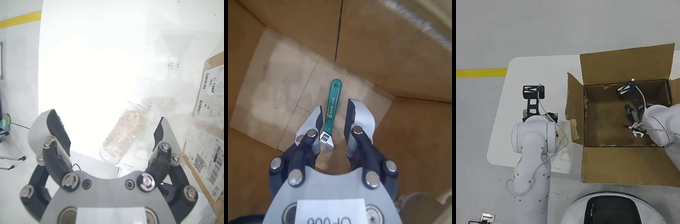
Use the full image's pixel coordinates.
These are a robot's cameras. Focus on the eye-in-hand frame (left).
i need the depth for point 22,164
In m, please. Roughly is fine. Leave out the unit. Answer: 1.41
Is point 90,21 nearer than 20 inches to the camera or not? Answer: Yes
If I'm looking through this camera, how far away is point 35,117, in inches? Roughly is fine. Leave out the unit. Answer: 48
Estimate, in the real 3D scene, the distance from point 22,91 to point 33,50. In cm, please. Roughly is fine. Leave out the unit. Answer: 52
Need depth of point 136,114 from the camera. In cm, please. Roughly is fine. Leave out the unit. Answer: 27
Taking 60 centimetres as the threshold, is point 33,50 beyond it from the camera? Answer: Yes
